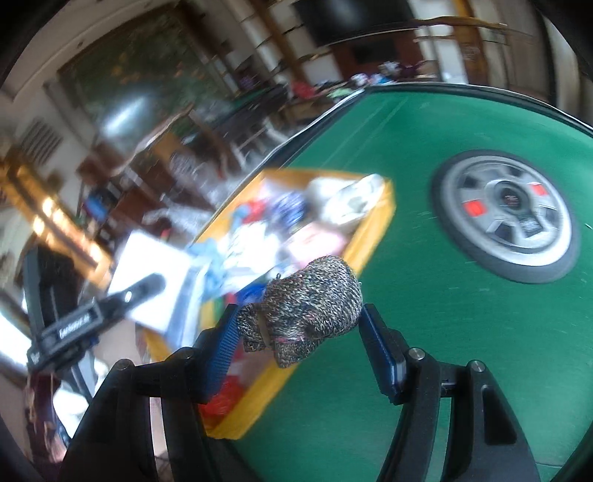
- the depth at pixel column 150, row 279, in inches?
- The depth is 6.4 in.
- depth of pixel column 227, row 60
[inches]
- It's roughly 90.3 in from the lens.
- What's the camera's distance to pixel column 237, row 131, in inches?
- Approximately 59.1 in.
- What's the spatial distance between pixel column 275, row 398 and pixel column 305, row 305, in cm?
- My estimate is 12.3 cm.
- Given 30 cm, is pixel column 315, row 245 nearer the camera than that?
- yep
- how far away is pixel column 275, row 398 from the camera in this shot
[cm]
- It's 17.0 cm away.
